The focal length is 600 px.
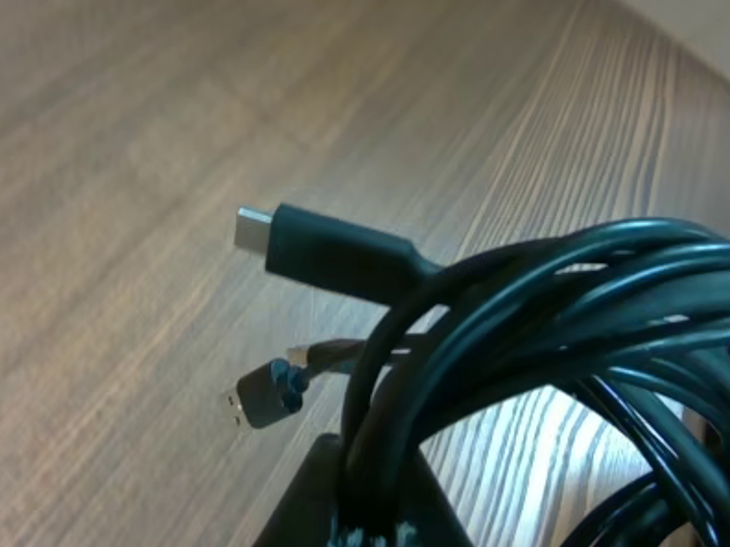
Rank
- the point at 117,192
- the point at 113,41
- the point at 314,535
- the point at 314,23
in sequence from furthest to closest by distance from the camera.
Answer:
the point at 314,23, the point at 113,41, the point at 117,192, the point at 314,535

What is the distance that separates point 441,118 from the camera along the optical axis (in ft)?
1.613

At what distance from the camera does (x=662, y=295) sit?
7.9 centimetres

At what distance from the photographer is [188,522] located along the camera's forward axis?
11.55 inches

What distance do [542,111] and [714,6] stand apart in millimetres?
313

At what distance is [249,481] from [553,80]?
468 millimetres

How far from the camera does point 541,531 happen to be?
358 mm

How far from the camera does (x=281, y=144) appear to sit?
1.373 feet

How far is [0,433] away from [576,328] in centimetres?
29.1

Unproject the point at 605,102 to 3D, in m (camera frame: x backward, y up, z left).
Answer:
(-0.593, 0.173, -0.243)

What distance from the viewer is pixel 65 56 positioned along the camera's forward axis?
387 mm

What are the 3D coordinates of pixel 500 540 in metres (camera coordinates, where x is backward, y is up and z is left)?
(-0.346, -0.153, -0.078)

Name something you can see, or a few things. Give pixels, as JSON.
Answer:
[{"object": "smaller plug", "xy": [270, 395]}]

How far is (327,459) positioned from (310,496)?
0.011 meters

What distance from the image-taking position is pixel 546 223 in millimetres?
481

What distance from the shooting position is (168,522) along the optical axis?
0.953 ft

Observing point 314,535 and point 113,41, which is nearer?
point 314,535

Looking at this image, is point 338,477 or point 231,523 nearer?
point 338,477
